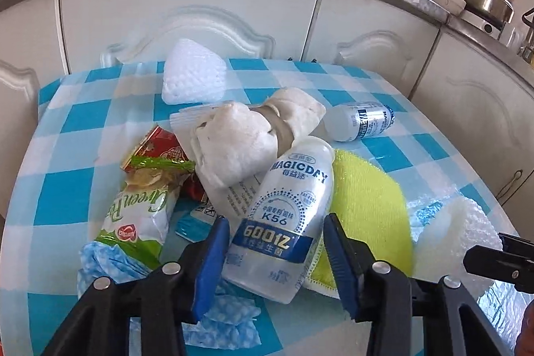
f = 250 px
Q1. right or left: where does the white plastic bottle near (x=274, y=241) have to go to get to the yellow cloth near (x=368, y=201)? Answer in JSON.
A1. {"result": "right"}

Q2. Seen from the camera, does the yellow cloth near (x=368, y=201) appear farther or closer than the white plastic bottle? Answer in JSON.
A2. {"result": "farther"}

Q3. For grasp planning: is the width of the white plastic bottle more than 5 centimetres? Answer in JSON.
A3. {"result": false}

